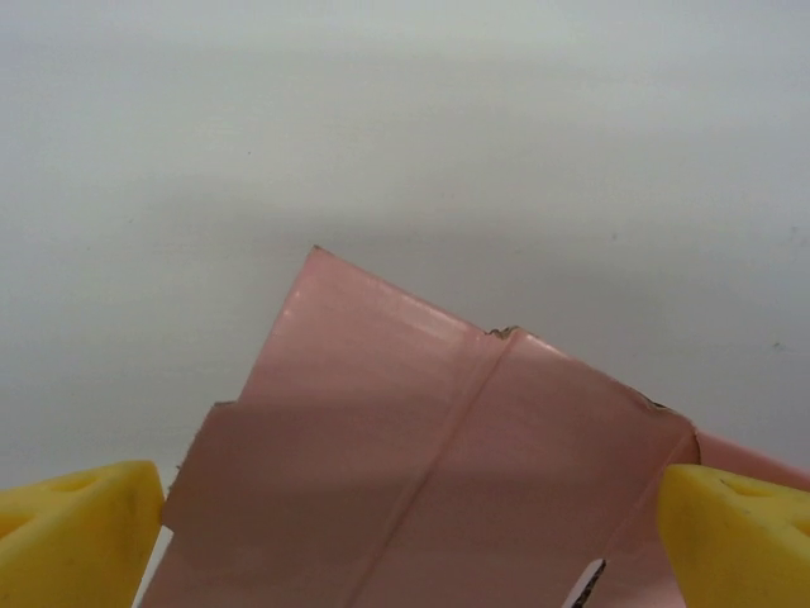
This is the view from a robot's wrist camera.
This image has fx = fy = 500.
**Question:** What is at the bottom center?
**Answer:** It is a piece of pink cardboard with creases, possibly a box.

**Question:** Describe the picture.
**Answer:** A creased pink cardboard item lies on a plain whitish surface, with yellow gripper fingers at the lower left and lower right.

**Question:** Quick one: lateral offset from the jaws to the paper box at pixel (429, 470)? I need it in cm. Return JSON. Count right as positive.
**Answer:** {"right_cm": 0.4}

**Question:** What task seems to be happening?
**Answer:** The gripper may be about to fold or pick up the pink cardboard, though the exact task isn't clear.

